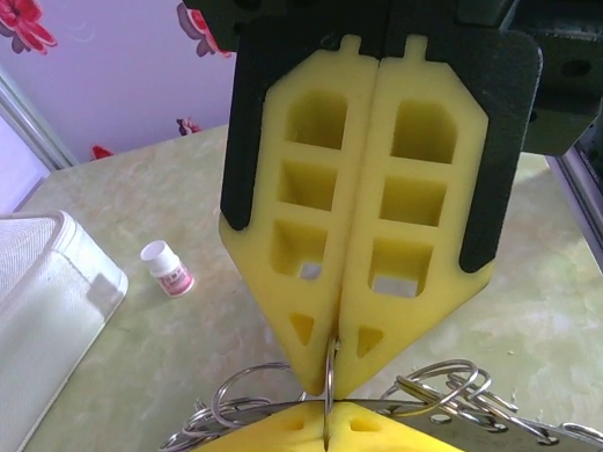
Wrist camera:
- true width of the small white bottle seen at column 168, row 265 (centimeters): 2.7
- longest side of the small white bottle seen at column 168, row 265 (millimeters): 57
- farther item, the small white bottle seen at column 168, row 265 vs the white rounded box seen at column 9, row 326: small white bottle
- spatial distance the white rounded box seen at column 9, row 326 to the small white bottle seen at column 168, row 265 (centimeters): 12.7
